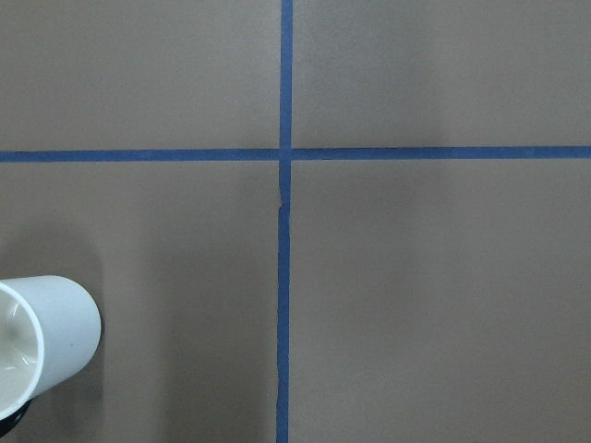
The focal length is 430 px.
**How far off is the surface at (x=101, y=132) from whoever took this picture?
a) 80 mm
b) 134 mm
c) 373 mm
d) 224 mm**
c) 373 mm

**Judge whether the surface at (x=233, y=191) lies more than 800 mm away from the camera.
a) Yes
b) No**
b) No

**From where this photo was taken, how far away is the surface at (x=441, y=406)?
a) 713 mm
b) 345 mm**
b) 345 mm

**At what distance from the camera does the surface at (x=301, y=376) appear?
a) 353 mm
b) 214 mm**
a) 353 mm

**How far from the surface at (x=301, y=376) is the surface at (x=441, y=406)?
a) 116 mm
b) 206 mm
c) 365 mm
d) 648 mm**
a) 116 mm

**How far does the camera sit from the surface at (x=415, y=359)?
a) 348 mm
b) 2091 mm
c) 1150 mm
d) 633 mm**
a) 348 mm

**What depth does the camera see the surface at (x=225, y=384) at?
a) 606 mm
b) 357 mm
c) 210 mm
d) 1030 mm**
b) 357 mm

